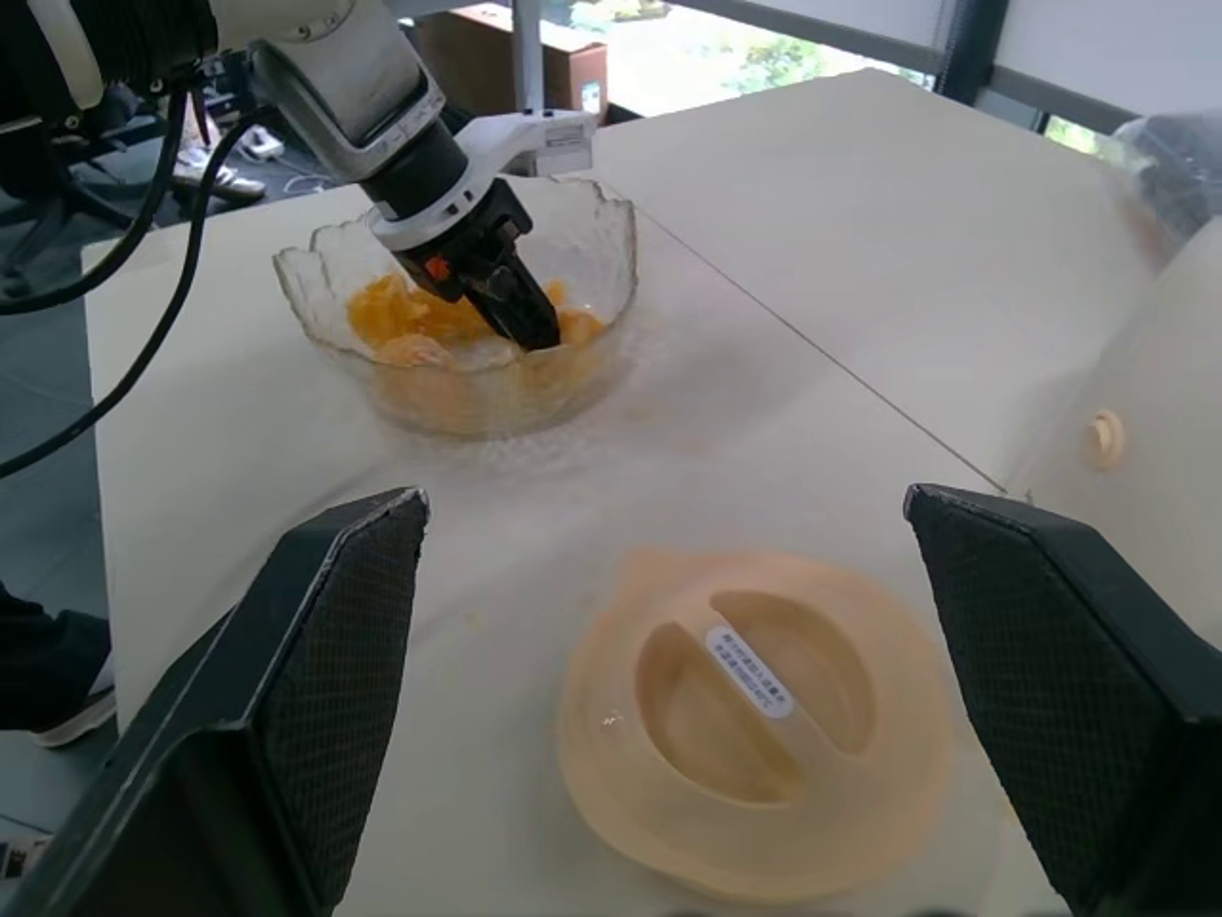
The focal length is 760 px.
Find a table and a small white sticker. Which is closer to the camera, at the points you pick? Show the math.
Table: pixel (802, 365), depth ≈ 43.2 cm
Small white sticker: pixel (745, 669), depth ≈ 26.0 cm
Compare the depths: 26.0 < 43.2
Closer to the camera: small white sticker
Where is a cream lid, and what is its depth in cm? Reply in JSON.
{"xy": [758, 717], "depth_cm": 25.1}
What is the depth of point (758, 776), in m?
0.245
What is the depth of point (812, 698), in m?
0.259
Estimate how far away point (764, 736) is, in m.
0.248
